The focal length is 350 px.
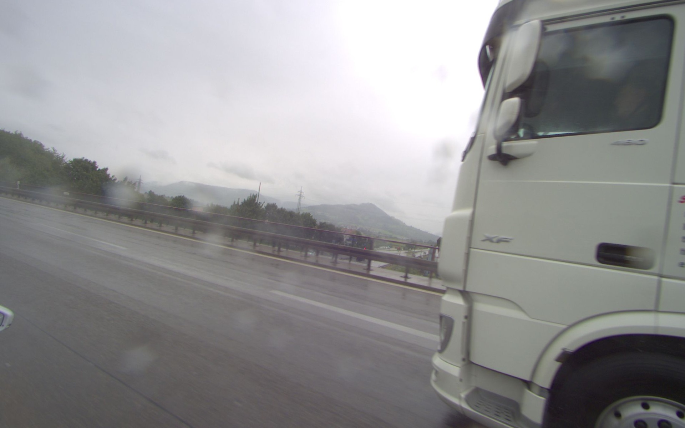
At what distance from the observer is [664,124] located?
6.34ft

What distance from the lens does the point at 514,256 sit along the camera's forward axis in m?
2.27

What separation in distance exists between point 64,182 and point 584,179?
71325 millimetres

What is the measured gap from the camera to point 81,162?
58.9m

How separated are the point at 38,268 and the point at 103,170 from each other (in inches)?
2557

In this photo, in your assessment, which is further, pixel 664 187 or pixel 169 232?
pixel 169 232

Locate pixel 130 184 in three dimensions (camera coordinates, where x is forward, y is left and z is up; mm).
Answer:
(52467, 31839, 5551)

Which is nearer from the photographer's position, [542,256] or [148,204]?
[542,256]

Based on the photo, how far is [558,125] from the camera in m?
2.14

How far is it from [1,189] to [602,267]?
967 inches

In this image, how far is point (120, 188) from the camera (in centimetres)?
5192

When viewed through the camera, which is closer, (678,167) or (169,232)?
(678,167)

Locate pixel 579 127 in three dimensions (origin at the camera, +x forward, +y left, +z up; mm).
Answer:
(2202, -1471, 579)

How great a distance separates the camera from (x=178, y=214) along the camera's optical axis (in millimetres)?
18645

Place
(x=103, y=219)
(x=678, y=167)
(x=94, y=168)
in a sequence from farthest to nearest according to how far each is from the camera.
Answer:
(x=94, y=168)
(x=103, y=219)
(x=678, y=167)

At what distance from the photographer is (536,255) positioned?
227cm

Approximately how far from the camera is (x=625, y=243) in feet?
6.61

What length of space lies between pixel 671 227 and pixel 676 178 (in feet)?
0.88

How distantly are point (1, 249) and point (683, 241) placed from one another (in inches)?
427

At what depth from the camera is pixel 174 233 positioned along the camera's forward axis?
15.9 m

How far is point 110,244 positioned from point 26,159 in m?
65.7

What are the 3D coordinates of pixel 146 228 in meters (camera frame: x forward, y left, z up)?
(17.02, 9.54, -0.20)

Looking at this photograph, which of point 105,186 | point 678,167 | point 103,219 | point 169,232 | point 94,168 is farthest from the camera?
point 94,168
